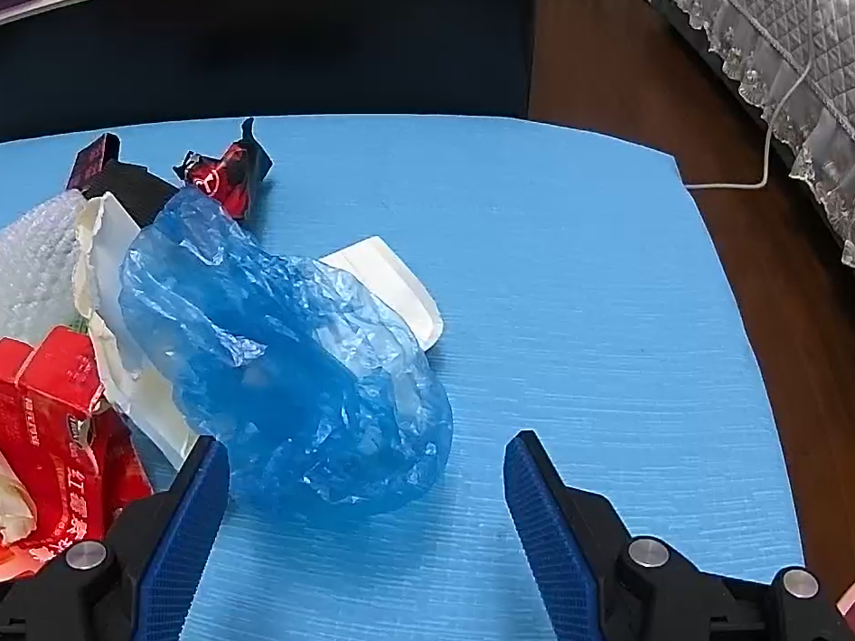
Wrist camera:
Which way does the crumpled blue plastic bag at (294, 369) travel if it's shoved inward, toward the photo's middle, left or right?
Right.

In a list sorted by decreasing x-coordinate, would an object exactly at the image centre come after or before the crumpled blue plastic bag at (294, 369)?
Before.

